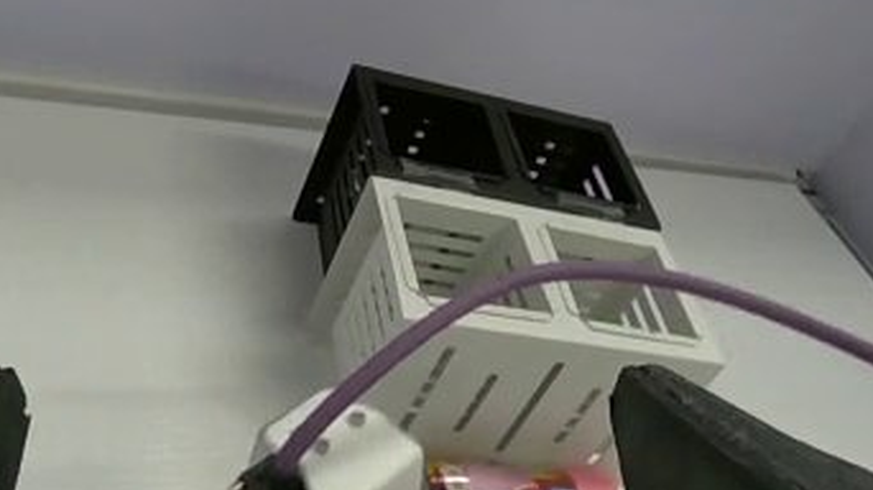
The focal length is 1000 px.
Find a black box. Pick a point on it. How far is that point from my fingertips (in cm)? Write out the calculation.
Where the fingertips would meet: pixel (315, 384), depth: about 14.9 cm
Black box: pixel (453, 121), depth: about 64.2 cm
Ahead = object depth - fingertip depth = 64.2 - 14.9 = 49.3 cm
Right of the fingertips: about 6.9 cm
Down from the fingertips: about -11.5 cm
Total distance = sqrt(ahead^2 + right^2 + down^2) = sqrt(49.3^2 + 6.9^2 + (-11.5)^2) = 51.1 cm
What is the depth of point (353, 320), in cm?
55.4
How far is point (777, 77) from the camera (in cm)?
95.4
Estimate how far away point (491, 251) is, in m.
0.57
